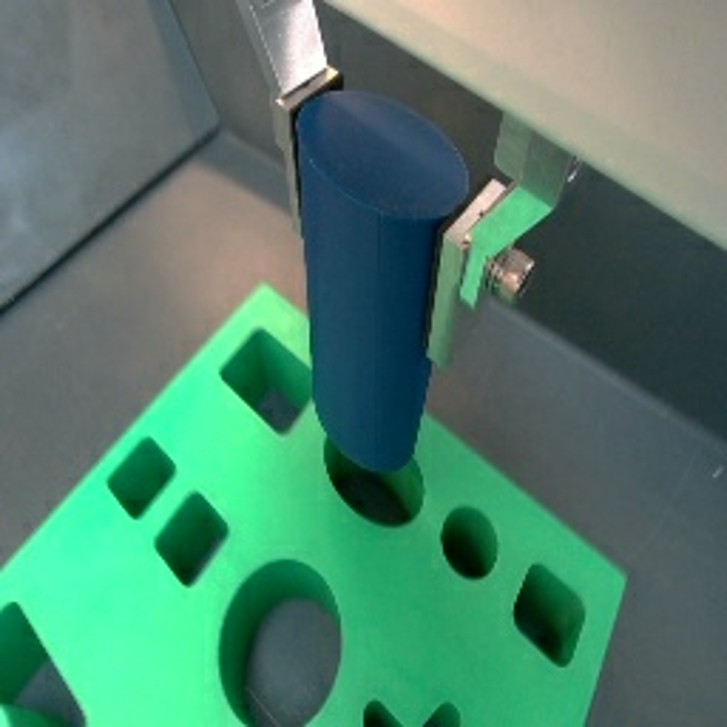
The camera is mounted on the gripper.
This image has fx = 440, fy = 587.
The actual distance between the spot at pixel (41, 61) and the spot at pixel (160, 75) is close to 9 cm.
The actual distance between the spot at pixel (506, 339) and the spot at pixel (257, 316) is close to 18 cm.
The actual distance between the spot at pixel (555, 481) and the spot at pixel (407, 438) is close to 15 cm.
